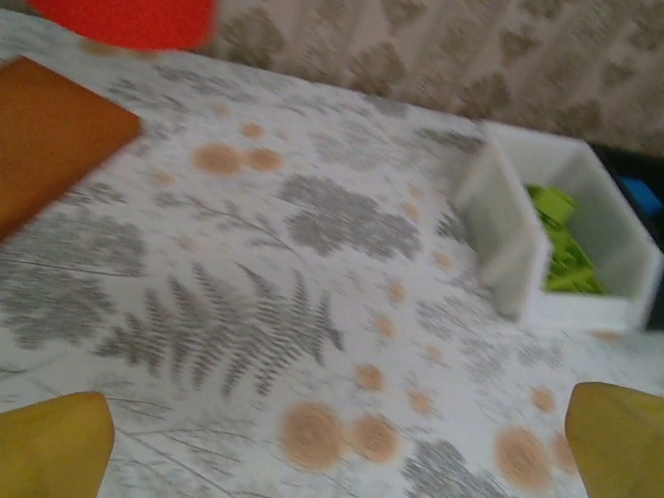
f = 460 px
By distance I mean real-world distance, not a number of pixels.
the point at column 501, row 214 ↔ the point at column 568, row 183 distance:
11.6 cm
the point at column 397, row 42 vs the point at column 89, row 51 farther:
the point at column 397, row 42
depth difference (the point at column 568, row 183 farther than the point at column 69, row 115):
10.0 cm
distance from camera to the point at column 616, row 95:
56.7 cm
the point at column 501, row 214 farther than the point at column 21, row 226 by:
8.6 cm
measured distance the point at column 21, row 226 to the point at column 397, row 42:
40.1 cm
